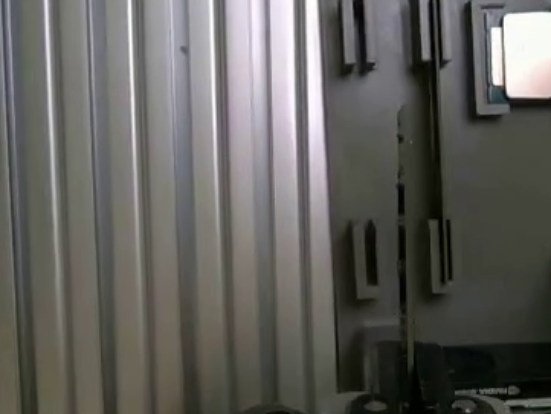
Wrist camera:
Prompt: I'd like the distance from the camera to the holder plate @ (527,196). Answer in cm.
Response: 29.3

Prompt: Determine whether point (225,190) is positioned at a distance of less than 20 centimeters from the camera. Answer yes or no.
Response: No.

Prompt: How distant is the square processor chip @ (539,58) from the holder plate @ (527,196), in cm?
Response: 6.9

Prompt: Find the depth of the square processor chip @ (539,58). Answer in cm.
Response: 27.5

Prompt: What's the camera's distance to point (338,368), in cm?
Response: 31.2

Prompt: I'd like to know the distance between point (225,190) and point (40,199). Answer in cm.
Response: 9.0

